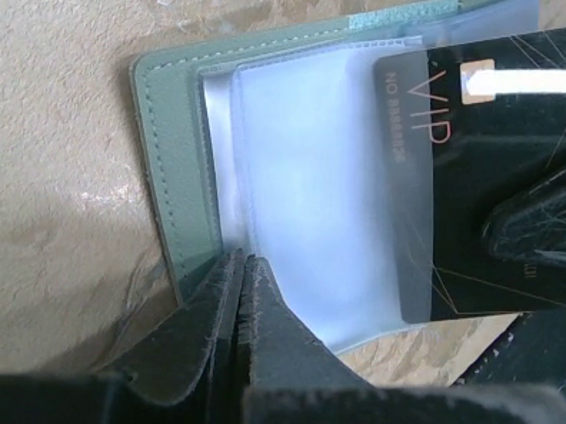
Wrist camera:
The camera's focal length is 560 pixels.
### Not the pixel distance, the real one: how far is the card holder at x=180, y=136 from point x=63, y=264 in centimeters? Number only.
4.0

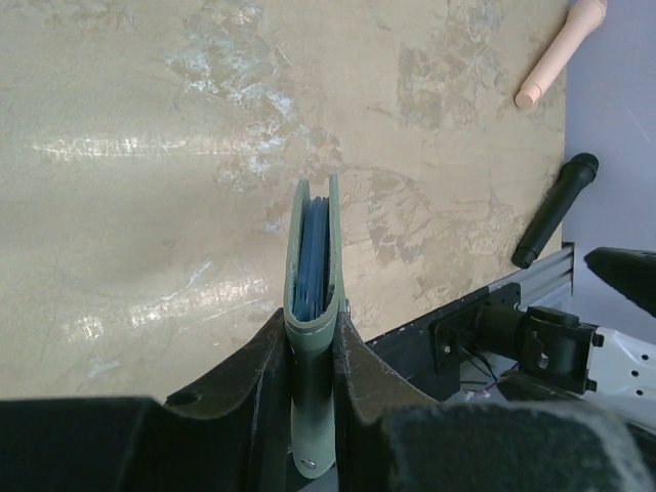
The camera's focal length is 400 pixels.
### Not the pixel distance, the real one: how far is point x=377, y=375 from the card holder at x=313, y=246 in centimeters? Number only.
5.2

